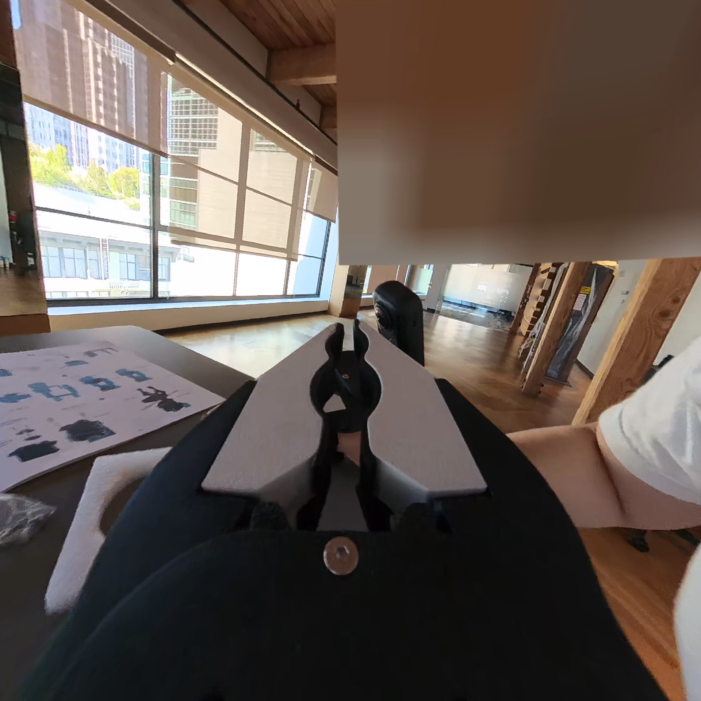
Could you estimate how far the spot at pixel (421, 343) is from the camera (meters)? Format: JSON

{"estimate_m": 0.25}

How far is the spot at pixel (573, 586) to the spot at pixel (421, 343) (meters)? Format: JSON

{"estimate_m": 0.20}

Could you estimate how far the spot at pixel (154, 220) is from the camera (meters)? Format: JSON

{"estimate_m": 3.32}

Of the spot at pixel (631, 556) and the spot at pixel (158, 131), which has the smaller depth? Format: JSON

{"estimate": "spot at pixel (631, 556)"}

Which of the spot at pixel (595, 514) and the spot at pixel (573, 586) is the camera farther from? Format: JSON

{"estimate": "spot at pixel (595, 514)"}

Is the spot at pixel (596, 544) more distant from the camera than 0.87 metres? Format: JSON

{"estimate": true}

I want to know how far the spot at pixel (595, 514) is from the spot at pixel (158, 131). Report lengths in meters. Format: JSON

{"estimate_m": 4.25}

